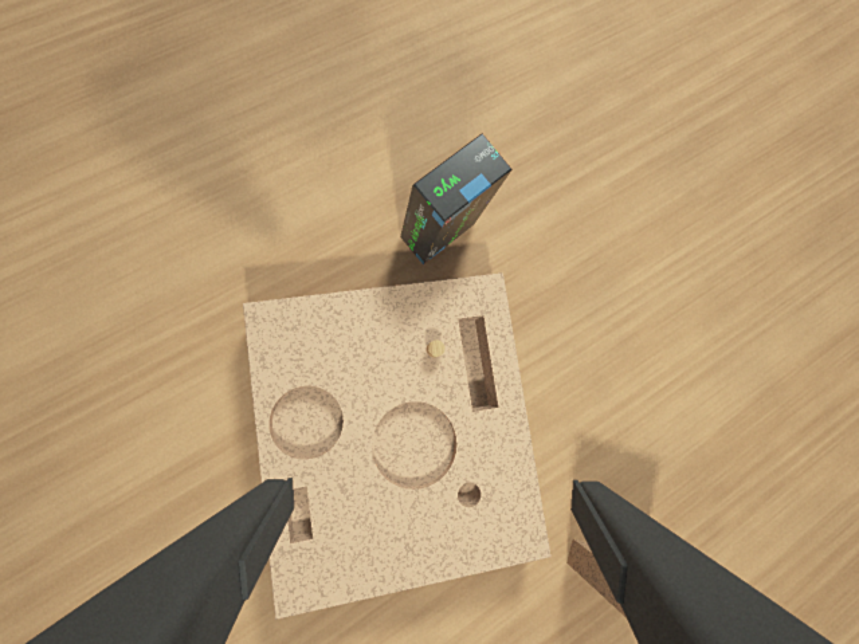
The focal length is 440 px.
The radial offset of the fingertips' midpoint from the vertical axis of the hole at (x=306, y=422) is 2 inches.
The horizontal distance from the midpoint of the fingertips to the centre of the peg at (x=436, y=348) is 2 inches.
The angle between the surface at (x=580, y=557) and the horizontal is 90°.
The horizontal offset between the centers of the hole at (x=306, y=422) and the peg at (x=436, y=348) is 3 inches.
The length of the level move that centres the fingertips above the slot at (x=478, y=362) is 2 inches.
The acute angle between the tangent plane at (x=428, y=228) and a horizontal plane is 90°.
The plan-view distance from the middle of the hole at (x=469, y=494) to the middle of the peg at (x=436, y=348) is 3 inches.
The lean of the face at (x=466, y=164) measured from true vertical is 90°.
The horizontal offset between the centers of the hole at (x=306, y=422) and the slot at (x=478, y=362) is 4 inches.
